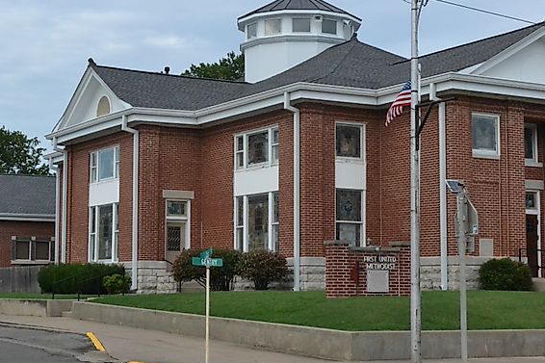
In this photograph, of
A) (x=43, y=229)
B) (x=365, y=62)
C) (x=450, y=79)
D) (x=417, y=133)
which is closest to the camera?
(x=417, y=133)

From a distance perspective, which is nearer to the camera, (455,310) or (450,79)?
(455,310)

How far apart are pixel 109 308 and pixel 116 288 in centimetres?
569

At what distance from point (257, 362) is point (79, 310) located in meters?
11.1

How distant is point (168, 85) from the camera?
39704 millimetres

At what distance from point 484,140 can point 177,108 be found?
1104cm

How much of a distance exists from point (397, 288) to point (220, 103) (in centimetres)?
1270

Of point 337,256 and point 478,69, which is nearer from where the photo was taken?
point 337,256

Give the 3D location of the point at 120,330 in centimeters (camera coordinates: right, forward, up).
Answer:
(-382, 2680, -375)

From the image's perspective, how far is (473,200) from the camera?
30.6 metres

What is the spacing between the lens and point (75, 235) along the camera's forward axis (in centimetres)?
4088

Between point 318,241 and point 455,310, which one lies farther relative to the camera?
point 318,241

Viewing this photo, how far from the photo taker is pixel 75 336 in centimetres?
2509

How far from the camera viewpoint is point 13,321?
29.8 m

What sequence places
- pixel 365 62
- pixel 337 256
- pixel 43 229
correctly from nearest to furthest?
1. pixel 337 256
2. pixel 365 62
3. pixel 43 229

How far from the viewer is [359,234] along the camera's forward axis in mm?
33143

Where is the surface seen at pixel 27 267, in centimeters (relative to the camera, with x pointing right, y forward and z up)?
(-936, 4064, -327)

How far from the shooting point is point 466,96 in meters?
30.9

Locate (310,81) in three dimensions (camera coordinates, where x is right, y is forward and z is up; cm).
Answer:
(118, 3299, 311)

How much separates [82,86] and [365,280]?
17843 mm

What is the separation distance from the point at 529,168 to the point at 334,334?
13816mm

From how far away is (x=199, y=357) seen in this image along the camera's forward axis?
21.3 meters

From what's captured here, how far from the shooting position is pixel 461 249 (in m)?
20.7
